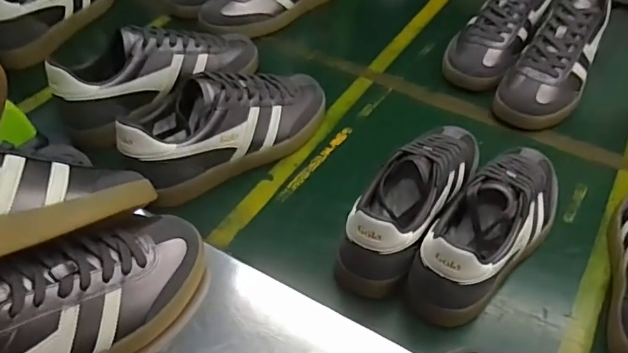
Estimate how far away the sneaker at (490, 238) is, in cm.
48.4
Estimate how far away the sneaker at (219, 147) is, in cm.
56.0
